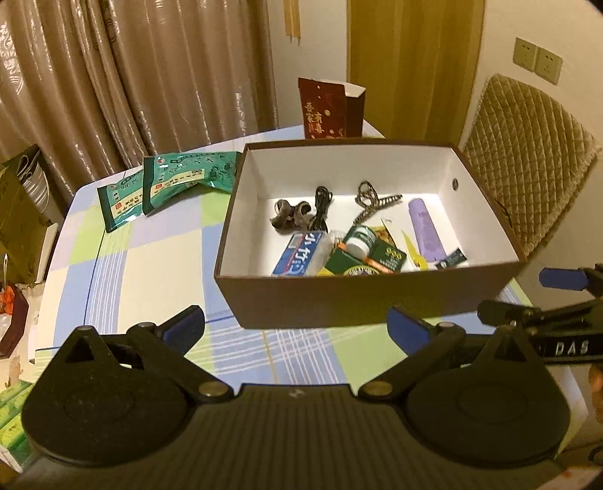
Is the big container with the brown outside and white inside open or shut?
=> Open
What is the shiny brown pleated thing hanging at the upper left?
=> A curtain
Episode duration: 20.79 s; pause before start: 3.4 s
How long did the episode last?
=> The episode lasted 20.79 seconds.
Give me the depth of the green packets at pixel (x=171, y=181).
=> Depth: 448 mm.
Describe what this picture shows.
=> Black gripper jaws with blue pads reach towards a checked tablecloth on which a box of small household items sits near some green packets.
